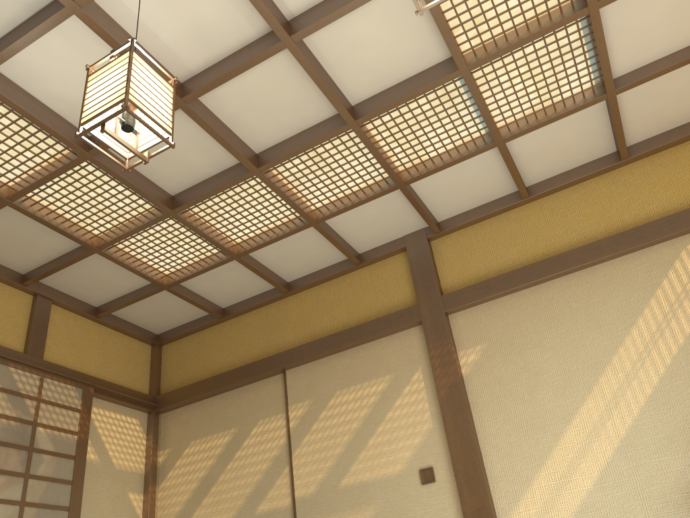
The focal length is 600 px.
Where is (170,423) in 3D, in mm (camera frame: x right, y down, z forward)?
(-1578, 1481, 5394)

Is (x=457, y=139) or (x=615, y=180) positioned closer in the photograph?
(x=457, y=139)

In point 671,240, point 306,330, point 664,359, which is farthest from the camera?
point 306,330

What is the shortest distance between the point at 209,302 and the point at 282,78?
8.40 feet

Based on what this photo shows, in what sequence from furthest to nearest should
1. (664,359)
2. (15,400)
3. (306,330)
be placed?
(306,330)
(15,400)
(664,359)

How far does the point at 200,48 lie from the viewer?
10.5 ft

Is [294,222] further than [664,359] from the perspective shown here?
Yes

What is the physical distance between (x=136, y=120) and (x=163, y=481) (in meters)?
3.93

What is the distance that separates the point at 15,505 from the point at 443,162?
366 cm

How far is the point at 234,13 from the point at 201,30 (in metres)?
0.20

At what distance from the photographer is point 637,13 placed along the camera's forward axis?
3.31 metres

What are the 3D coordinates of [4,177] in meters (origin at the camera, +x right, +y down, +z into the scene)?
(-2.15, -0.51, 3.77)

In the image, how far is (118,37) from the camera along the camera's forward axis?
117 inches

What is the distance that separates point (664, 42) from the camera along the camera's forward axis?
3509mm

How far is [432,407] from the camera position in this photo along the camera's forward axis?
167 inches

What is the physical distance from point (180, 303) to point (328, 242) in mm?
1544

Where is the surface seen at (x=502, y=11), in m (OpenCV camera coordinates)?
(0.84, -1.32, 3.19)

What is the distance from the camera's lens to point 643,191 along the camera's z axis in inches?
164

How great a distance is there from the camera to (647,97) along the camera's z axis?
12.7 feet

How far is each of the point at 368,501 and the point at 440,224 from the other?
214 centimetres

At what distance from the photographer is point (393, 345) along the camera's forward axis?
460 centimetres

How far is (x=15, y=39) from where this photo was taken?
2898mm

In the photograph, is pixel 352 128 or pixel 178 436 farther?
pixel 178 436
